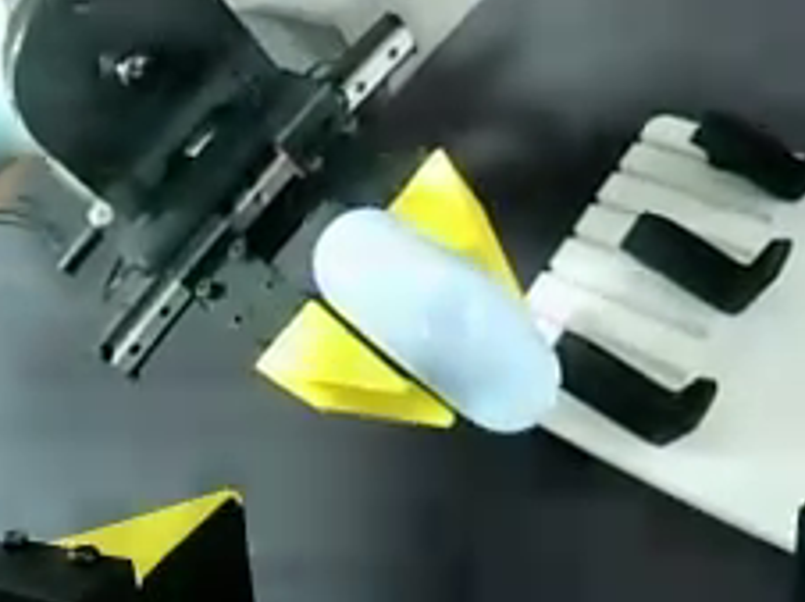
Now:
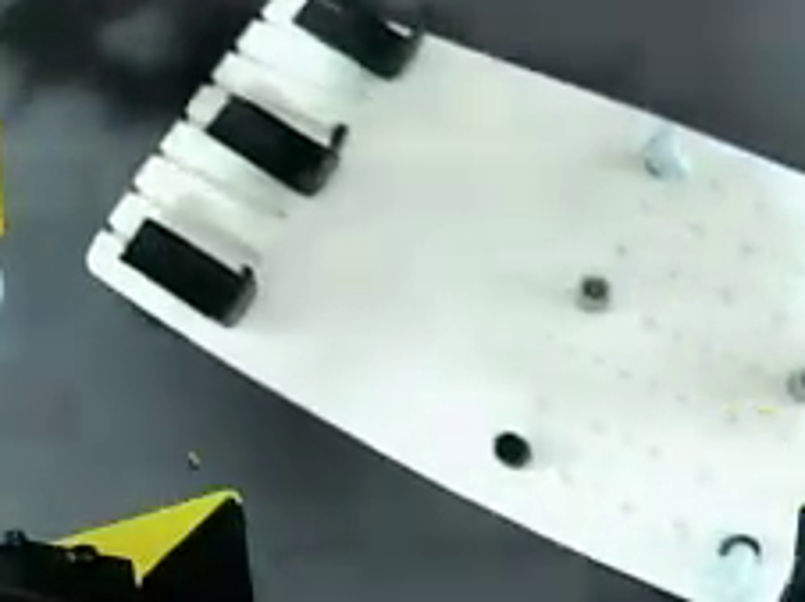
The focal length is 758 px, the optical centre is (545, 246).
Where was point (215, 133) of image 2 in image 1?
[628, 251]
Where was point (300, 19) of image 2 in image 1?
[697, 142]
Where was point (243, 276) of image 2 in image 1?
[695, 389]
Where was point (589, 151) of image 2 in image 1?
out of view
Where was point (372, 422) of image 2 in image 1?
out of view
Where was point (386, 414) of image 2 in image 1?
out of view
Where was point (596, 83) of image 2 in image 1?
out of view
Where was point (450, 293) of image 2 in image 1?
out of view
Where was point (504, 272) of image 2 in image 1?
out of view
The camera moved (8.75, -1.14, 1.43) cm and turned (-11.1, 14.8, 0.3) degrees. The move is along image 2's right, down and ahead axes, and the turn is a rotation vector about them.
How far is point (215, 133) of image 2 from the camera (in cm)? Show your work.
Same point in image 1: (628, 251)
Lens distortion: too large to triangulate
Depth ≈ 27.3 cm
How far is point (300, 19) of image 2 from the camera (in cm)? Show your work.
Same point in image 1: (697, 142)
Lens distortion: too large to triangulate
Depth ≈ 29.5 cm
